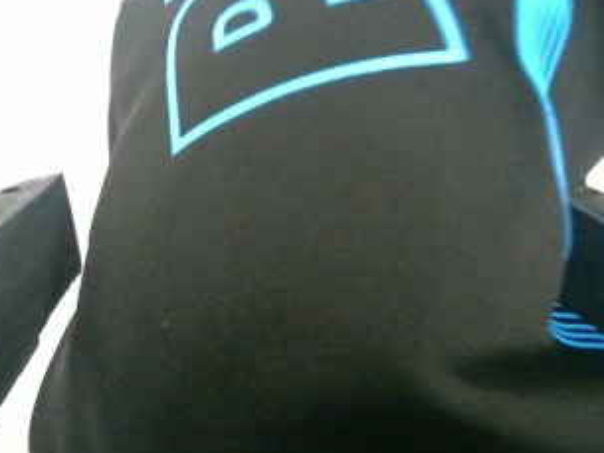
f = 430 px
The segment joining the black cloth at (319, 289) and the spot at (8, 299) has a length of 2.3 inches.
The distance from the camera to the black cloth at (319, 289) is 1.9 inches.
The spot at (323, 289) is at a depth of 1.9 inches.
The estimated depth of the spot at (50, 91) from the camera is 5.4 inches.
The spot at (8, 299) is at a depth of 2.8 inches.
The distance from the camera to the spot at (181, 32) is 2.5 inches.
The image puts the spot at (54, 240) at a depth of 3.4 inches.
